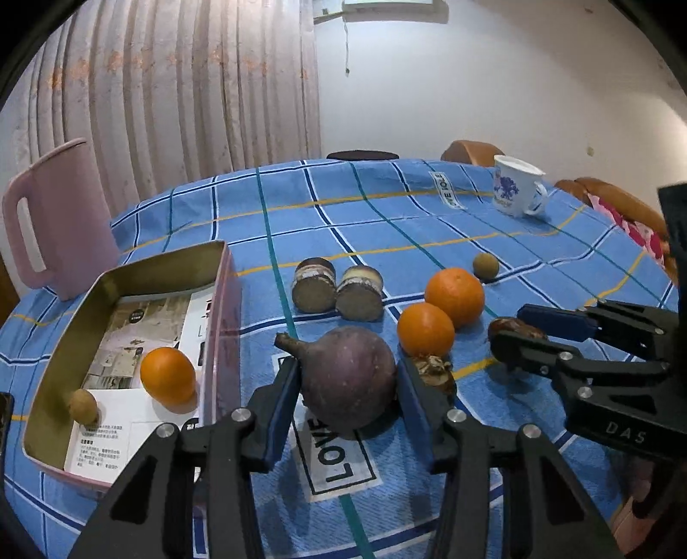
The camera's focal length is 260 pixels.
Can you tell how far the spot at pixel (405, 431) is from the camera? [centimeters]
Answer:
12.6
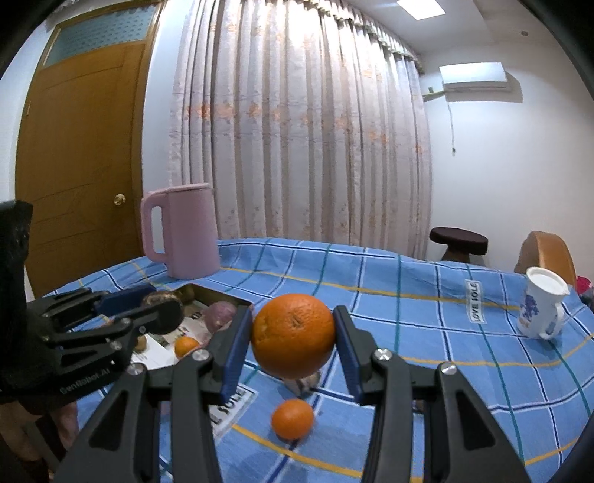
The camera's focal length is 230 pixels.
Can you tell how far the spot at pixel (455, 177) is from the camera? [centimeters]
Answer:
190.2
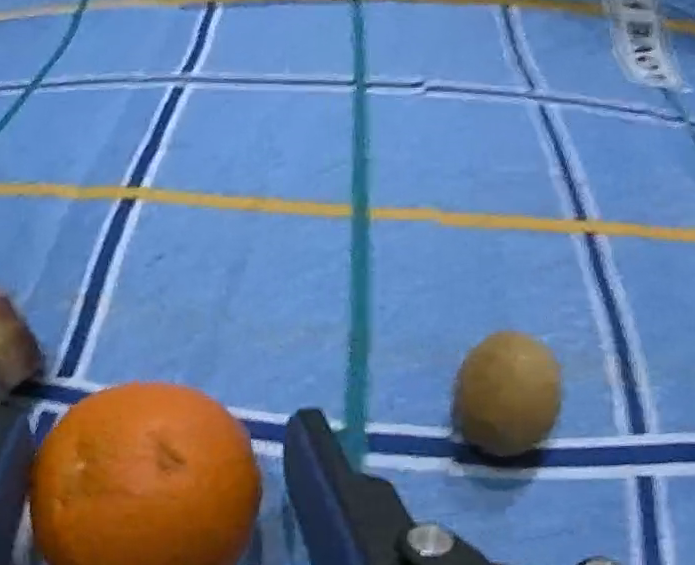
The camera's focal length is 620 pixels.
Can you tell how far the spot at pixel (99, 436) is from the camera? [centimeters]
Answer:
9.9
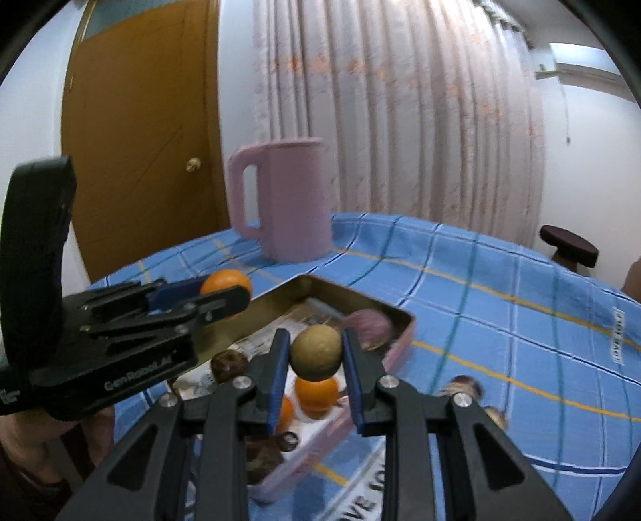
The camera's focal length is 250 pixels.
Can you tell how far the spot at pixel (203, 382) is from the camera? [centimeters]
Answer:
20.1
